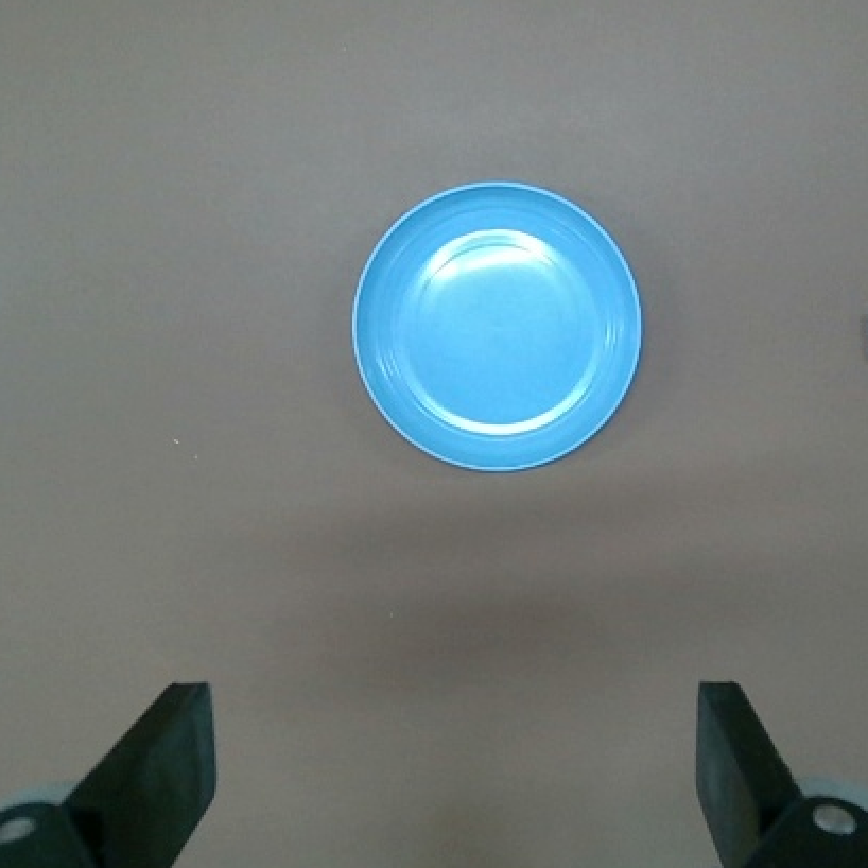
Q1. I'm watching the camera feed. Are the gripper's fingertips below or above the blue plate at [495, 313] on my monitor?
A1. The gripper's fingertips appear below the blue plate at [495, 313] in the photo.

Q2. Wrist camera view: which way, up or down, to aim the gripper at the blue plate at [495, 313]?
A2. Looks like up.

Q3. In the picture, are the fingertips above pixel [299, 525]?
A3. No.

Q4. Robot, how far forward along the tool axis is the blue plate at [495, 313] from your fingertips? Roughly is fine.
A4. That'd be 17 inches.

